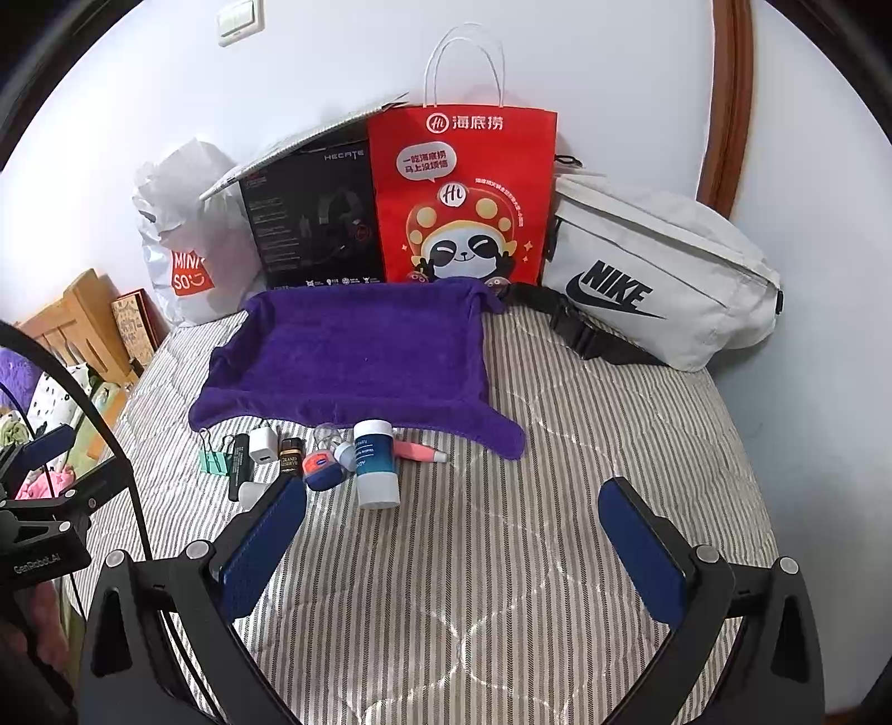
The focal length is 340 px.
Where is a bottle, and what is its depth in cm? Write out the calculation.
Pixel: (373, 436)
Opposite edges: (356, 466), (394, 462)
Size in the image = sqrt((394 - 356)**2 + (466 - 462)**2) = 38 px
Physical size ~ 3.3 cm
Depth = focal length * physical size / size in the image = 340 * 3.3 / 38 = 29.5 cm
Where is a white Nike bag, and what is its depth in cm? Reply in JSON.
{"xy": [655, 265], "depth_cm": 34.3}
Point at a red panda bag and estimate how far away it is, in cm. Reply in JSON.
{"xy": [463, 177], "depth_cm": 37.9}
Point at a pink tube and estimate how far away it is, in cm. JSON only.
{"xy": [404, 449], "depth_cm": 31.9}
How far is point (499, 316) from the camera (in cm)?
46.8
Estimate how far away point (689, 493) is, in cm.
27.8
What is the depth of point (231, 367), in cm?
38.1
